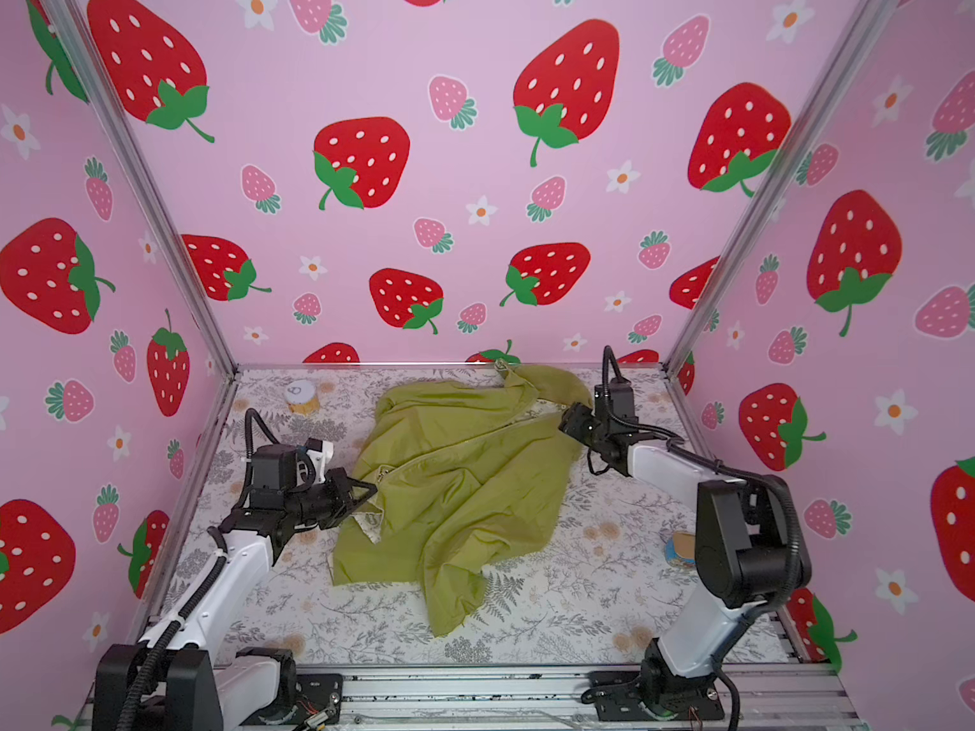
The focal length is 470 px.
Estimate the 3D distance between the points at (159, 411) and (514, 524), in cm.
76.9
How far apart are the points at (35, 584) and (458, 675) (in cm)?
65.6
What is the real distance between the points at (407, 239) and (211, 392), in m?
0.655
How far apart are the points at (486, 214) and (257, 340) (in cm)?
65.5
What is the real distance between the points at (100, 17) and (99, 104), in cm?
11.8
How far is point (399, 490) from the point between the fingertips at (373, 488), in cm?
6.4
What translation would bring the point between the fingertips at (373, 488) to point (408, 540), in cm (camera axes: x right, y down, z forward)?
5.8, 11.3, 7.4
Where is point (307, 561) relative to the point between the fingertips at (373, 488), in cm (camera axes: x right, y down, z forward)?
-14.0, 15.6, 8.1
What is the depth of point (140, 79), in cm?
77.4
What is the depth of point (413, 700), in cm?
77.0
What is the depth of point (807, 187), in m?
0.846
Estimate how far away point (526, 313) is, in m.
1.147
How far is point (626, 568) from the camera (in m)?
0.900
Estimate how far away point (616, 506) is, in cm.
98.4
